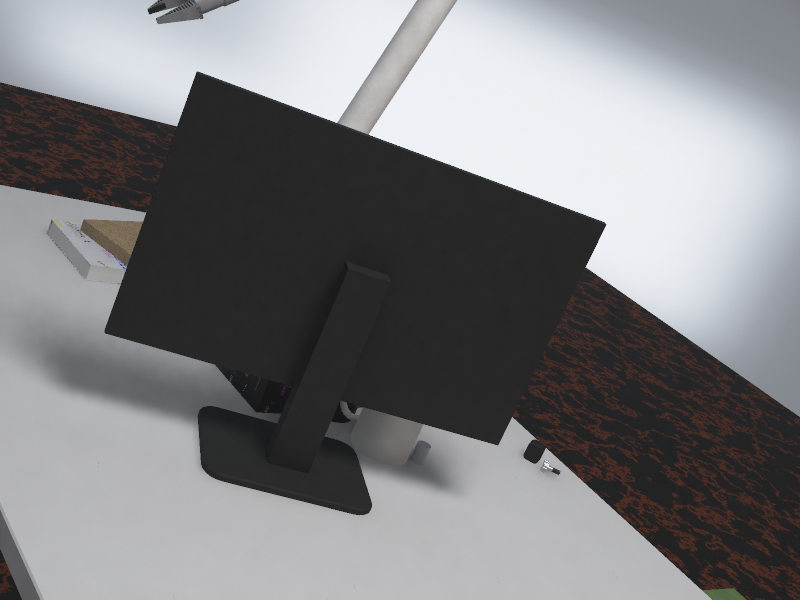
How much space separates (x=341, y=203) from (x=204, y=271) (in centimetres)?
17.6

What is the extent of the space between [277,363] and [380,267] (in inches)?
6.76

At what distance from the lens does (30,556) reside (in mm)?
1057

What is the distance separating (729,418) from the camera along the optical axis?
5612 mm

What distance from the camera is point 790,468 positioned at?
17.268ft

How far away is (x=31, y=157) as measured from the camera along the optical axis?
4.950m

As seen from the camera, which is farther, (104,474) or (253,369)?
(253,369)

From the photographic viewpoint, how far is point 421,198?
131.9 cm

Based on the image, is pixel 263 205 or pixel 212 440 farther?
pixel 212 440

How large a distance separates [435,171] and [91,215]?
0.876 meters

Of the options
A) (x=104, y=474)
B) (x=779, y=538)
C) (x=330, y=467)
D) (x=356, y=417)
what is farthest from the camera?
(x=779, y=538)

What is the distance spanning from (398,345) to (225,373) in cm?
31.7

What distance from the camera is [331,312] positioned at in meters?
1.323

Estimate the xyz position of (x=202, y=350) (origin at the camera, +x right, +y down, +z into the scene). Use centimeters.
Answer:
(-23.4, 6.0, 133.9)

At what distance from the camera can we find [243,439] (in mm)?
1416

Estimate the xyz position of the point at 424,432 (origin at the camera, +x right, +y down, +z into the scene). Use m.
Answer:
(0.037, 0.198, 1.689)

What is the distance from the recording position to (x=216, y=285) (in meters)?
1.311
